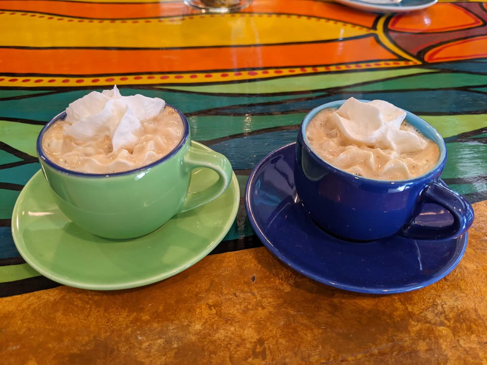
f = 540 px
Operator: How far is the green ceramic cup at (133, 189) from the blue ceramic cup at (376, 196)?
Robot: 15 cm
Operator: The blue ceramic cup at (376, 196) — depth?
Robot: 34 cm
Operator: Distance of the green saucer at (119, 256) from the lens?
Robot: 36 cm
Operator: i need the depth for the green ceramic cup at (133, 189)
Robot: 34 cm
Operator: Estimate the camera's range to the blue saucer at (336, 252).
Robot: 37 cm
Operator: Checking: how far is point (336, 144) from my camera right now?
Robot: 38 cm
